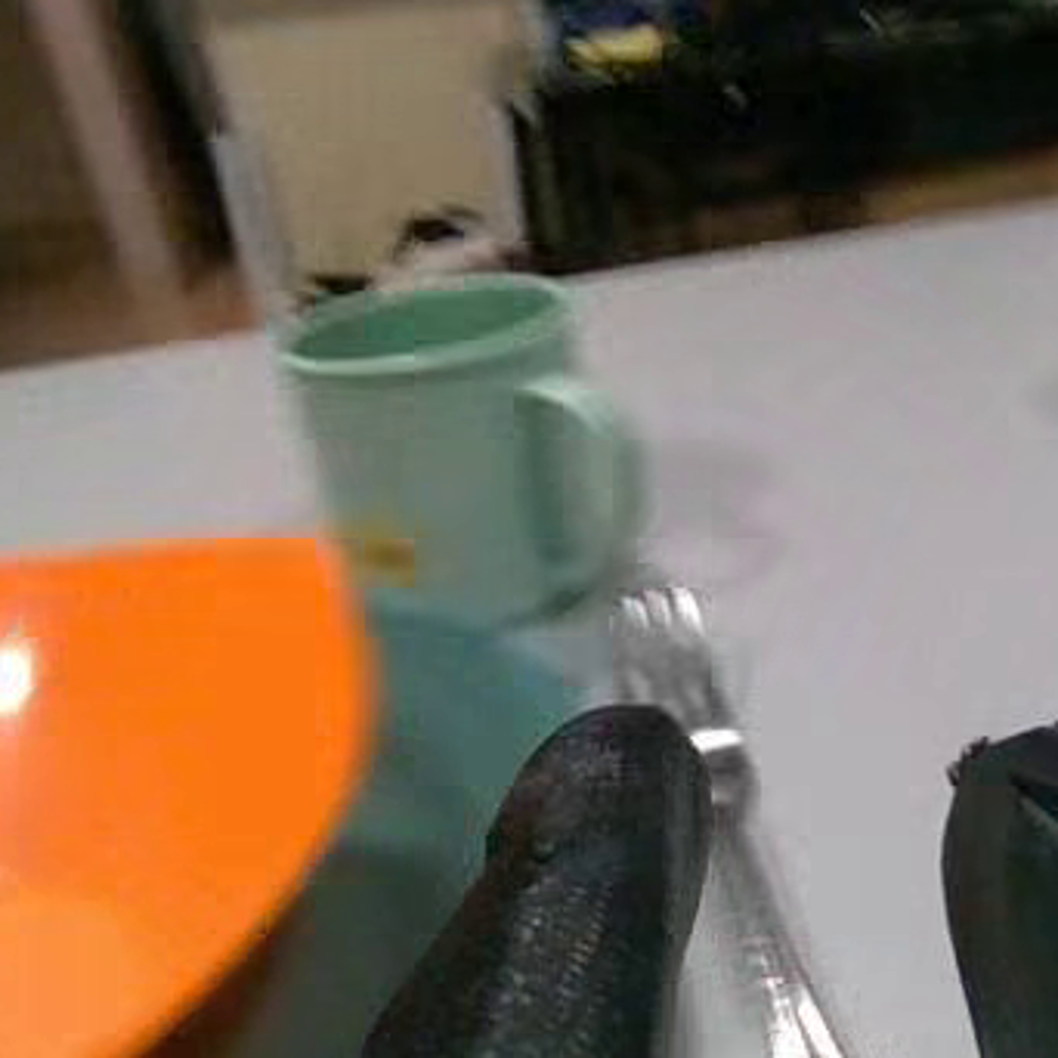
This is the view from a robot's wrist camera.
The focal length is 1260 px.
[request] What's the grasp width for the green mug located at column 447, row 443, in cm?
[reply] 7.8 cm.
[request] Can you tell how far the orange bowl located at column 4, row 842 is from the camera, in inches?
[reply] 9.4 in.
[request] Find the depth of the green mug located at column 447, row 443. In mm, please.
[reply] 317 mm.
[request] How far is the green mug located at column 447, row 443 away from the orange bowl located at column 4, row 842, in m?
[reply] 0.137 m.
